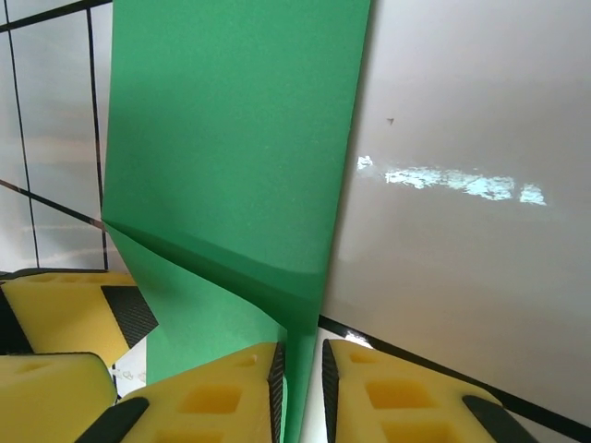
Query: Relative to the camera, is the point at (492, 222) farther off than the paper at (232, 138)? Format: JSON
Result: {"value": false}
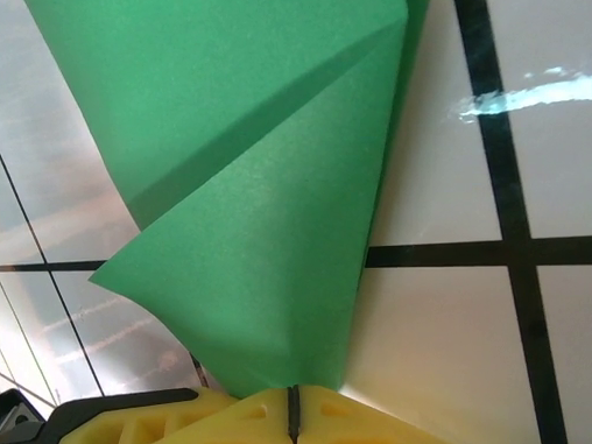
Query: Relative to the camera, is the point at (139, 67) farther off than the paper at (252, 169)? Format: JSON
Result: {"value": true}
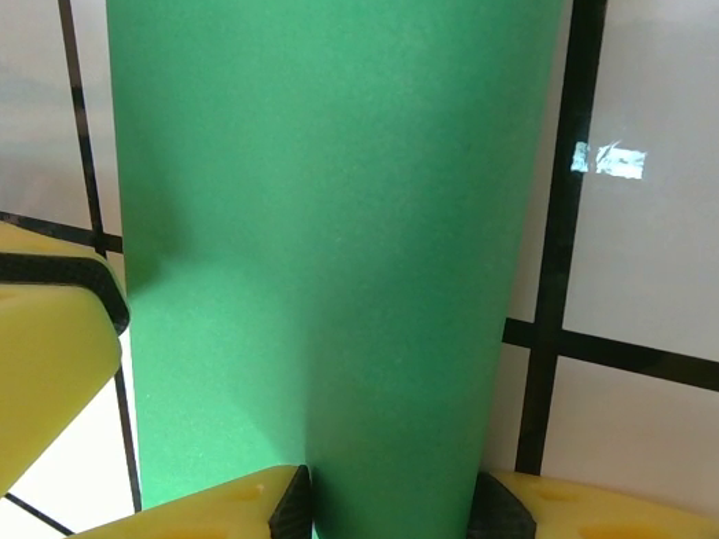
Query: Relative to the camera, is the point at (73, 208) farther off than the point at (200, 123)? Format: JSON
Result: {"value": true}
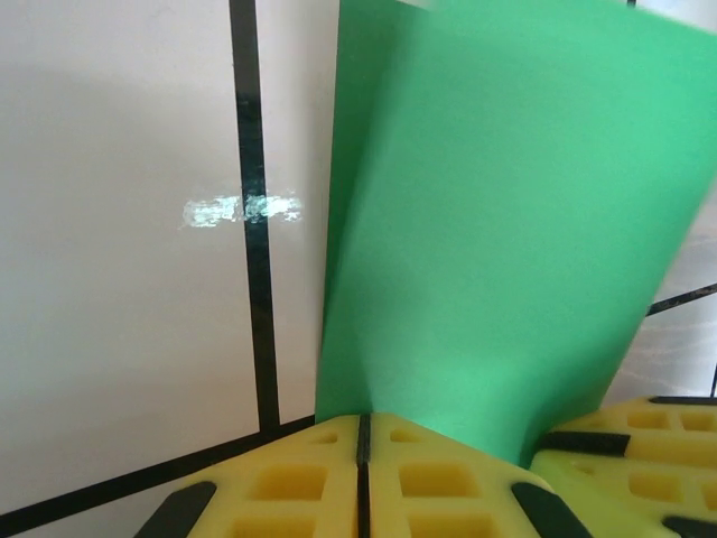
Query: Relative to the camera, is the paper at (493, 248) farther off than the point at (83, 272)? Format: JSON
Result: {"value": true}
